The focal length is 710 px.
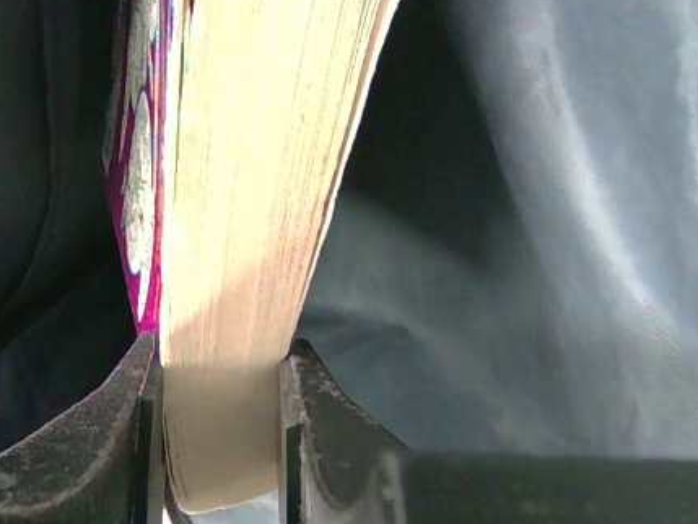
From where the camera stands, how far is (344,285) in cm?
27.3

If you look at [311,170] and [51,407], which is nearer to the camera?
[311,170]

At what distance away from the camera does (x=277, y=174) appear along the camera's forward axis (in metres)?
0.108

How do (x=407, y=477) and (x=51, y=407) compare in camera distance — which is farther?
(x=51, y=407)

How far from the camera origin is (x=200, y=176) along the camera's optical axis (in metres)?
0.105

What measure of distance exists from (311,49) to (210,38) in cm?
1.5

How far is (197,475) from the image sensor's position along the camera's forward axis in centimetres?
13.4

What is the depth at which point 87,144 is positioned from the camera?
253mm

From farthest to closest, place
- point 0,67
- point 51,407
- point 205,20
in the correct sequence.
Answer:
point 51,407, point 0,67, point 205,20

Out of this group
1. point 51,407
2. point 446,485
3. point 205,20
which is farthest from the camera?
point 51,407

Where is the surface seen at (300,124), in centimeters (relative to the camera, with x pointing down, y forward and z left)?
(-2.1, 10.6, 0.8)

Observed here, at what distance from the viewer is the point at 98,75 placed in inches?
9.44

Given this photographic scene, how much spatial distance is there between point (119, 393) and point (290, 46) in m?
0.057

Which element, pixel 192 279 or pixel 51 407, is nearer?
pixel 192 279

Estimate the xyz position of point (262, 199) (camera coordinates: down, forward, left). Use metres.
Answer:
(-0.010, 0.109, 0.014)

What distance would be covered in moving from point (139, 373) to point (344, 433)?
0.041 meters

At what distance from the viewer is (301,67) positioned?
4.04 inches

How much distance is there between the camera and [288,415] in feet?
0.371

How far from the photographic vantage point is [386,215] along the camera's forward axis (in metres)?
0.257

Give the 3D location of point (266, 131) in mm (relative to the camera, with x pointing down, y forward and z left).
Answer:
(-19, 104, 13)

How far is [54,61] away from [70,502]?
0.200 m

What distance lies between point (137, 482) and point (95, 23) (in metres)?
0.183

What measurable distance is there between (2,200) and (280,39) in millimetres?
164
